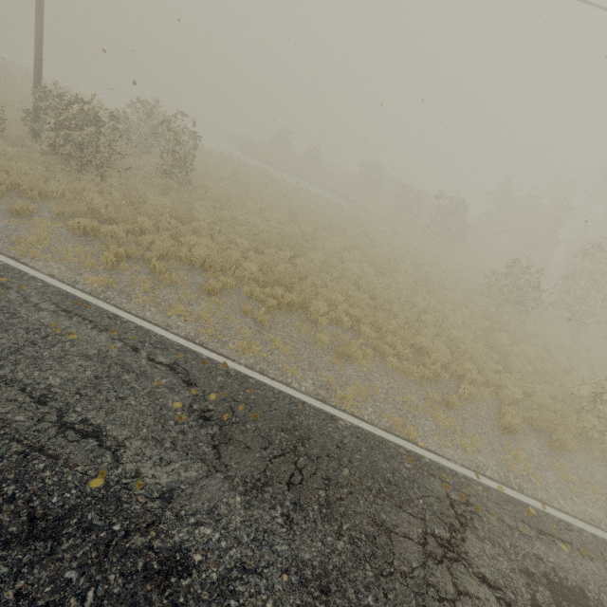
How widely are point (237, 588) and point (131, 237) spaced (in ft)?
30.0

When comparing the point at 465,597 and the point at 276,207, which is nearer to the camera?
the point at 465,597

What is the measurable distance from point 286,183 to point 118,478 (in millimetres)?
21784

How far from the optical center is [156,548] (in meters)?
3.57

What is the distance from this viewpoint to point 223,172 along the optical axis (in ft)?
62.6

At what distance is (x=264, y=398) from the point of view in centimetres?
594

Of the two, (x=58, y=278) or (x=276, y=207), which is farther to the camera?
(x=276, y=207)

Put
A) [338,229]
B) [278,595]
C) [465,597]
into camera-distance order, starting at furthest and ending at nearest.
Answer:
[338,229] → [465,597] → [278,595]

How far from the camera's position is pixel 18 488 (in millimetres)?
3602

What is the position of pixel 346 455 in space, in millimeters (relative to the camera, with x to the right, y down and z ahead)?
(779, 2747, 5477)

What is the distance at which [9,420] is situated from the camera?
4.15 metres

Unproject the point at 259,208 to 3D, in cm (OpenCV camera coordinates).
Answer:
(-228, -493, 1571)

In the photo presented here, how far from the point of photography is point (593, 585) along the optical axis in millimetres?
4984

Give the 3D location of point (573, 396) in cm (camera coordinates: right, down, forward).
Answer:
(888, 307, 998)

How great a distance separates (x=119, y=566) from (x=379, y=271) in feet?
43.2

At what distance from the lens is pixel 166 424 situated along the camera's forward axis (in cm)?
484

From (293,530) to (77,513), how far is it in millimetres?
2688

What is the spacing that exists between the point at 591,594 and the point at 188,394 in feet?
24.1

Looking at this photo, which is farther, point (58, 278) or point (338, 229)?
point (338, 229)

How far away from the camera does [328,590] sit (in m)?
3.78

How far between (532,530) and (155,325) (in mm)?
8306

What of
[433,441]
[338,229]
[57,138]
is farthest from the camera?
[338,229]

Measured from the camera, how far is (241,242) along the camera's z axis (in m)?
11.6
